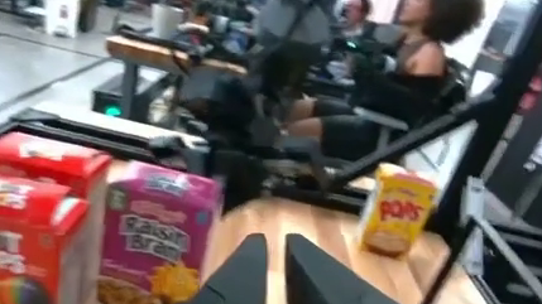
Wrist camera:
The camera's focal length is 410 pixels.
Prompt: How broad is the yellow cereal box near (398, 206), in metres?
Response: roughly 0.081 metres

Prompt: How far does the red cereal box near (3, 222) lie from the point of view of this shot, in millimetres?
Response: roughly 214 millimetres

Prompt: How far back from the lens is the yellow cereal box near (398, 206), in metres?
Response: roughly 0.549 metres

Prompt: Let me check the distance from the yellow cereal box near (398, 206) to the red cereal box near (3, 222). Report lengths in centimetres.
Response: roughly 47.4 centimetres

